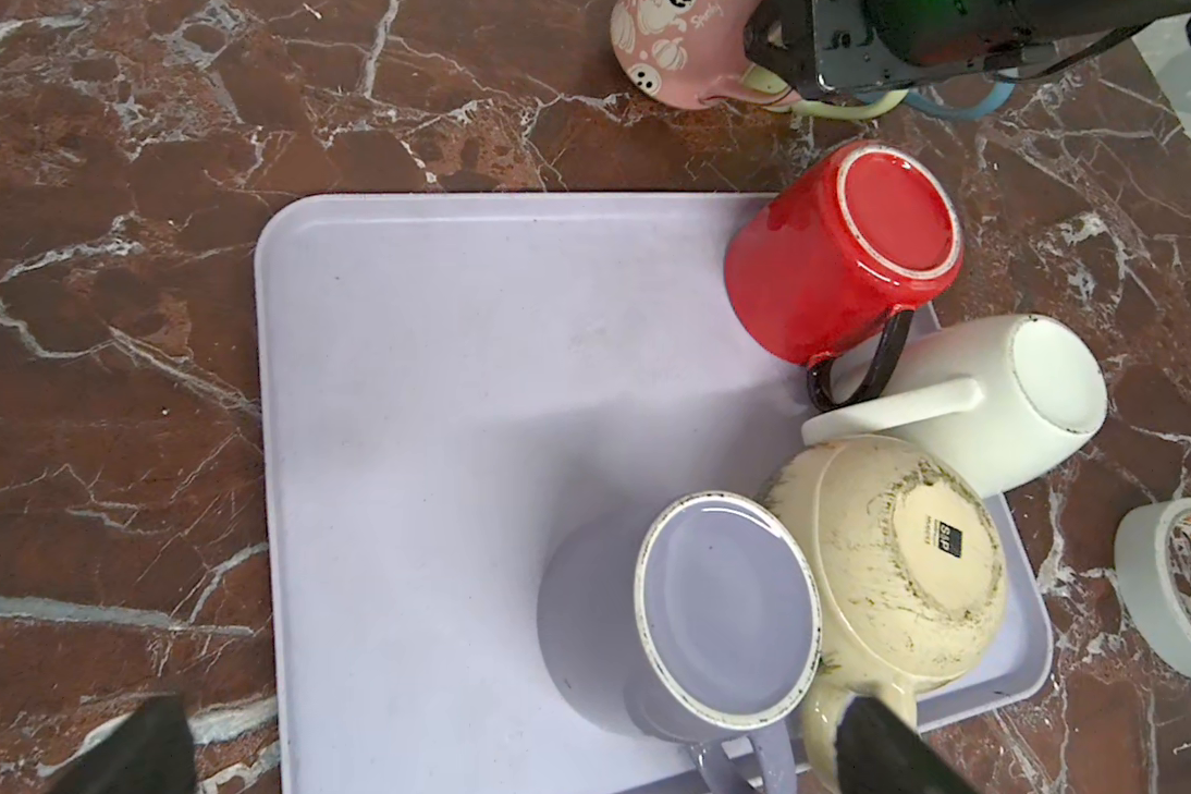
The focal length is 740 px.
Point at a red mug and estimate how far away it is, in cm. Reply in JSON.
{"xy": [850, 248], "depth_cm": 33.9}
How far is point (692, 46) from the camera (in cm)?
38.1
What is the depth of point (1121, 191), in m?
0.565
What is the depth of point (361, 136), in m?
0.386
